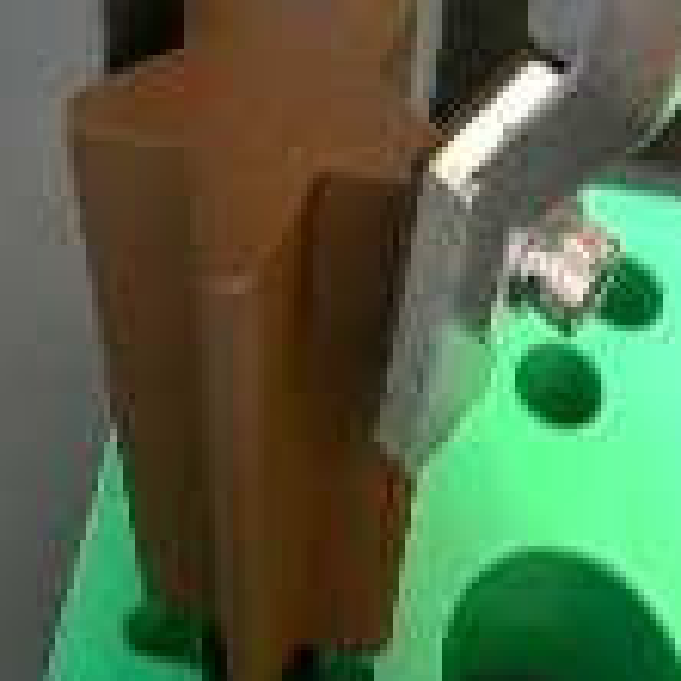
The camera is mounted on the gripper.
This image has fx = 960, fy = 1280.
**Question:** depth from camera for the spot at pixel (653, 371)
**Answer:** About 0.255 m.

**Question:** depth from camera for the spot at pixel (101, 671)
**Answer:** About 0.204 m.

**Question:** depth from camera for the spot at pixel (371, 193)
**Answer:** About 0.129 m.

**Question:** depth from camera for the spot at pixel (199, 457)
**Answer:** About 0.153 m.

